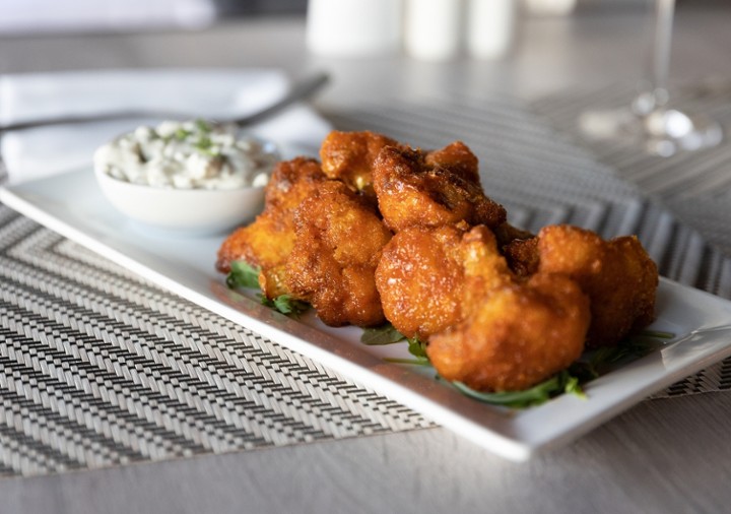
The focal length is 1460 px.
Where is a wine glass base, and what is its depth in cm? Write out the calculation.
Location: (652, 130)
Opposite edges: (579, 123), (722, 136)
Apparent span = sqrt((722 - 579)^2 + (136 - 123)^2) = 144 px
True span ≈ 8.7 cm
Depth = focal length * true span / apparent span = 1460 * 8.7 / 144 = 88.2 cm
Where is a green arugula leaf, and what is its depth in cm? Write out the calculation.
Location: (530, 393)
Opposite edges: (460, 391), (581, 387)
Apparent span = sqrt((581 - 460)^2 + (391 - 387)^2) = 121 px
True span ≈ 4.1 cm
Depth = focal length * true span / apparent span = 1460 * 4.1 / 121 = 49.5 cm
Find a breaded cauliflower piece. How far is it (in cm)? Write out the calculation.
Location: (516, 336)
Opposite edges: (437, 369), (587, 304)
Apparent span = sqrt((587 - 437)^2 + (369 - 304)^2) = 163 px
True span ≈ 5.6 cm
Depth = focal length * true span / apparent span = 1460 * 5.6 / 163 = 50.2 cm
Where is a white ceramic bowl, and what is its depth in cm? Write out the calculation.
Location: (184, 205)
Opposite edges: (105, 195), (259, 211)
Apparent span = sqrt((259 - 105)^2 + (211 - 195)^2) = 155 px
True span ≈ 6.9 cm
Depth = focal length * true span / apparent span = 1460 * 6.9 / 155 = 65.0 cm
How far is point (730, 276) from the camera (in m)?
0.655
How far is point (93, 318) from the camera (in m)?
0.582
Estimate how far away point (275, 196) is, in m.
0.614
